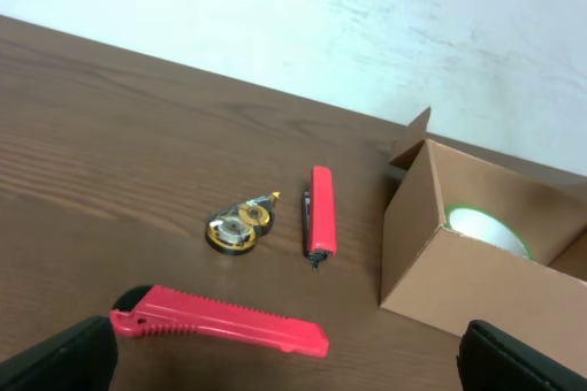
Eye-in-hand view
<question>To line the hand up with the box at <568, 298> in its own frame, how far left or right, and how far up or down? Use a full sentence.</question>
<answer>To line the gripper up with the box at <568, 298> in its own frame, it should move 191 mm to the right and 93 mm down.</answer>
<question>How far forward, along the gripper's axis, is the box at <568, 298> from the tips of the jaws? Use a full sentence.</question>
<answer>In the gripper's forward direction, the gap from the tips to the box at <568, 298> measures 127 mm.</answer>
